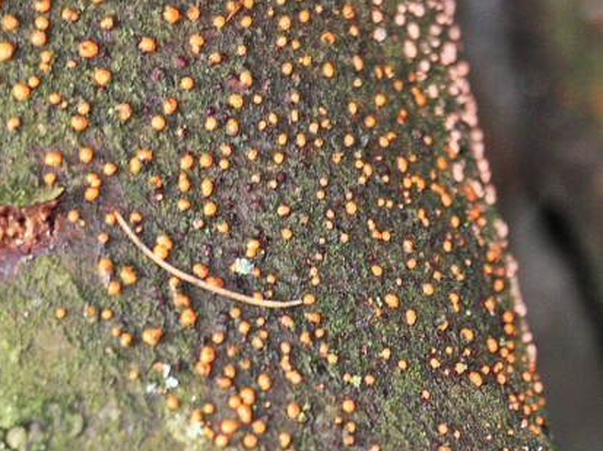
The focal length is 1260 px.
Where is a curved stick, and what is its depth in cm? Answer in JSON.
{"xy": [197, 279], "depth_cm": 12.1}
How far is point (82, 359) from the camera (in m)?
0.118
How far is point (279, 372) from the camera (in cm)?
12.2
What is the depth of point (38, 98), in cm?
12.1
